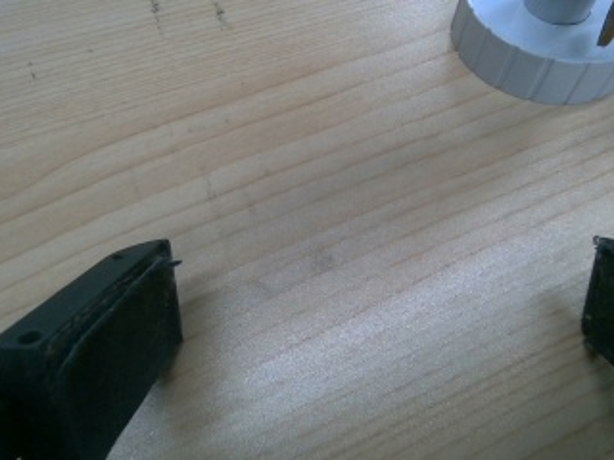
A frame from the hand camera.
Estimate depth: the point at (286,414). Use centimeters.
8.8 cm.
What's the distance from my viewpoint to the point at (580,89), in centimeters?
11.4 cm.
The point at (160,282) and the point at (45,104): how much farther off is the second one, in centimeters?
5.2 cm.
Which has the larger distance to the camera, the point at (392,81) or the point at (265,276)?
The point at (392,81).
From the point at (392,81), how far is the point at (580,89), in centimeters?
5.4 cm.
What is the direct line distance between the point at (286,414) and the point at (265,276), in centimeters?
3.1 cm.
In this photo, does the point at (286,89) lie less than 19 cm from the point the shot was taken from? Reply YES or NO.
YES.
